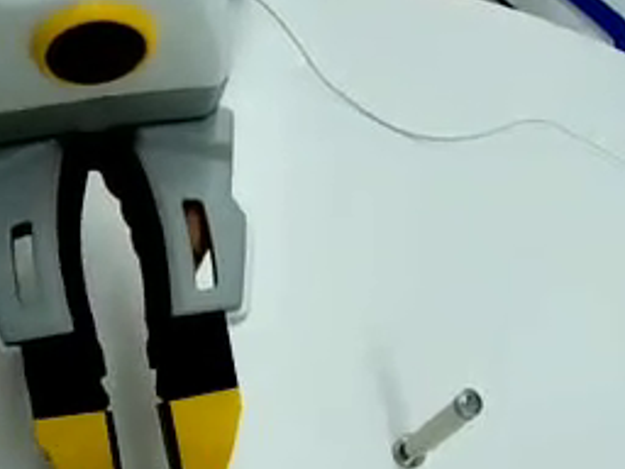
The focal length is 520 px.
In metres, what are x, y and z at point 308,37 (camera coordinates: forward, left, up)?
(0.484, -0.004, 0.192)

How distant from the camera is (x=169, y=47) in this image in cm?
11.3

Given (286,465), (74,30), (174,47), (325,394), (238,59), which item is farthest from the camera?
(238,59)

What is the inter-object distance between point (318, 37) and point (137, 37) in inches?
16.32

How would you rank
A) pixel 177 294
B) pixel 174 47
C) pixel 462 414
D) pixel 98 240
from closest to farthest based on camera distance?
pixel 174 47 → pixel 177 294 → pixel 462 414 → pixel 98 240

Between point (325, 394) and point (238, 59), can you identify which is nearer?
point (325, 394)

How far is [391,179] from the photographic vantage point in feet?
1.17

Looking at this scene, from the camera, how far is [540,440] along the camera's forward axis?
24.9cm

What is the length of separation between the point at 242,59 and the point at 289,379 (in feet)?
0.96

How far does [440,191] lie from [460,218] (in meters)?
0.03

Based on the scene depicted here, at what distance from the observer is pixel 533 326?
301mm

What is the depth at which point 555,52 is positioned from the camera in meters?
0.67

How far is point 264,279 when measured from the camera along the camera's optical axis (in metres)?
0.27

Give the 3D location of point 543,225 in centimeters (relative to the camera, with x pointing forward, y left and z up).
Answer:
(37.0, -18.0, 0.9)

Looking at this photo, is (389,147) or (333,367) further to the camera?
(389,147)

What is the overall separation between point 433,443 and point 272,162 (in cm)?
20.6

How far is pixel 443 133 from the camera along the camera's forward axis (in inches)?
16.41

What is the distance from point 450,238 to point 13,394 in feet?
0.89

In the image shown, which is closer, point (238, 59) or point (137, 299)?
point (137, 299)

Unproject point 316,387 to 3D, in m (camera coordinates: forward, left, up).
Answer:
(0.238, -0.004, -0.072)

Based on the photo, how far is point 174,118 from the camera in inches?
5.77

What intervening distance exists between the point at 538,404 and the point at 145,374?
21.4cm

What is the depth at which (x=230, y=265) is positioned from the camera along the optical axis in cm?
14.6
